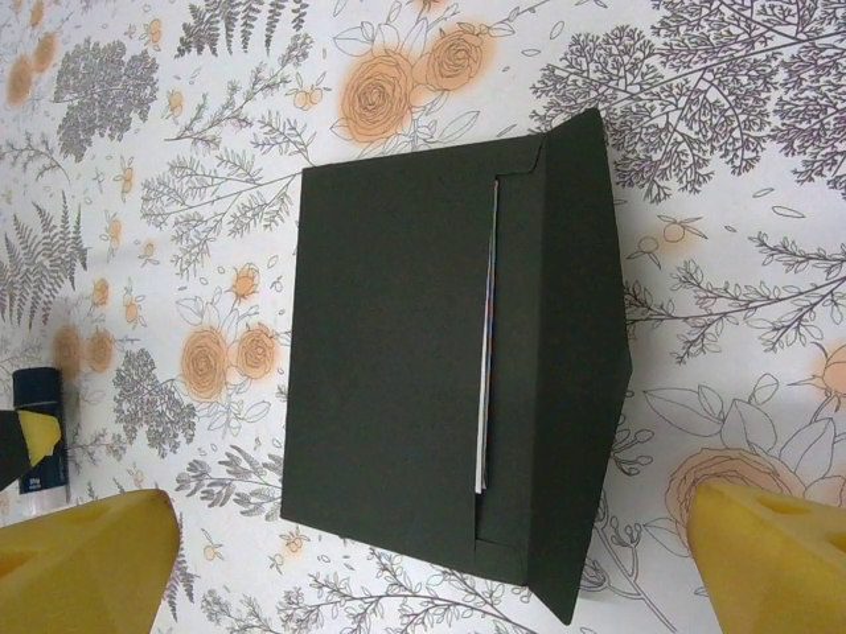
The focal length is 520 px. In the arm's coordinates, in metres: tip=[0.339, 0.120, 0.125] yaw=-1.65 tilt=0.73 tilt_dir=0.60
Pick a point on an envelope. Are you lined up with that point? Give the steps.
Envelope: at (384, 355)
Where the gripper would land if it went straight down: (571, 444)
Gap right in the image ≈ -0.084 m
Gap up in the image ≈ 0.033 m
Image right, in the arm's axes = (cos(yaw), sin(yaw)) = (cos(-1.65), sin(-1.65)) = (-0.079, -0.997)
Image up, in the arm's axes = (-sin(yaw), cos(yaw)) = (0.997, -0.079)
Move = gap right · image right + gap up · image up = -0.084 · (-0.079, -0.997) + 0.033 · (0.997, -0.079) = (0.040, 0.081) m
Target = tip + move = (0.339, 0.120) + (0.040, 0.081) = (0.379, 0.201) m
Length of the move = √(0.040² + 0.081²) = 0.090 m
Lined up (within 0.02 m)? 0.090 ≥ 0.02, so no
